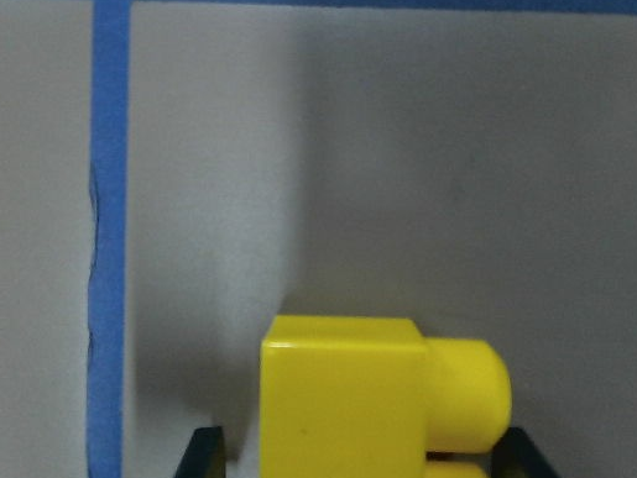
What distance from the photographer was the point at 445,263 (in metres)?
0.156

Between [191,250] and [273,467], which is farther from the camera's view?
[191,250]

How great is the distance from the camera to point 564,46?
15.1 centimetres

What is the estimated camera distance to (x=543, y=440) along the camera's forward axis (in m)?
0.158

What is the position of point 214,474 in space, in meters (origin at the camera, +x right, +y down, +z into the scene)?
(-0.025, 0.056, 0.136)

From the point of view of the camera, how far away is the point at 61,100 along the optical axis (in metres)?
0.156

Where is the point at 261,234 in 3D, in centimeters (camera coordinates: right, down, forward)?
(-1.6, -0.1, 15.7)

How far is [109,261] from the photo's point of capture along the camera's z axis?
0.159 meters

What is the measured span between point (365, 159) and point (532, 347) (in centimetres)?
6.9

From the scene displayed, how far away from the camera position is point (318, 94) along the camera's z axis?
0.154m

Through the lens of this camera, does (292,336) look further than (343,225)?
No

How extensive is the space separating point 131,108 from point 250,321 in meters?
0.067

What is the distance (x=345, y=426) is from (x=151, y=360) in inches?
2.50

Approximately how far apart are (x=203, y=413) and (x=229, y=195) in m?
0.061

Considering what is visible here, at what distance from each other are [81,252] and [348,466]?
0.301 feet

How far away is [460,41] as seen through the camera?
152 mm

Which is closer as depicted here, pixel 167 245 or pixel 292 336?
pixel 292 336

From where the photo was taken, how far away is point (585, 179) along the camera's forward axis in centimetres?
15.3

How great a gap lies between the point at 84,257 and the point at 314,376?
0.076 m

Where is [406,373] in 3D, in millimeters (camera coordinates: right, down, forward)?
(19, 30, 125)

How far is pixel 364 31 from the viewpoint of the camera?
0.500ft
